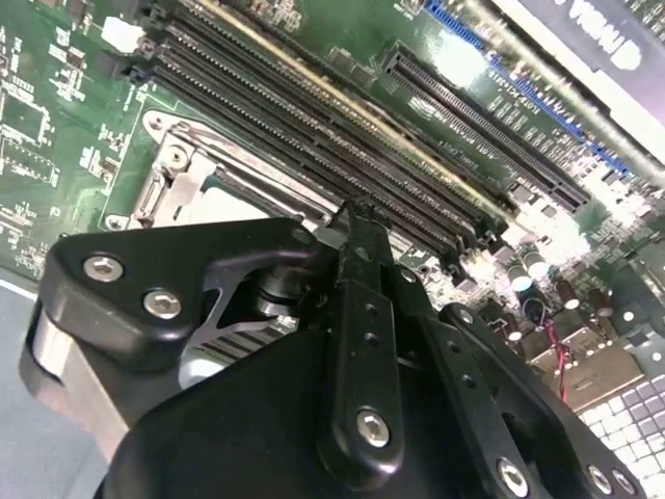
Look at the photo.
spatial distance the spot at pixel (x=346, y=315) to the spot at pixel (x=353, y=102) (centimeters) = 8.7
sensor-to-spot at pixel (x=353, y=102) distance (centimeters) = 14.3
d_depth(the spot at pixel (x=597, y=231), the spot at pixel (x=645, y=127)) (centimeters) = 3.4
the spot at pixel (x=295, y=386) depth (from camera) (centimeters) = 7.1
the spot at pixel (x=448, y=47) distance from lens (centimeters) = 13.1
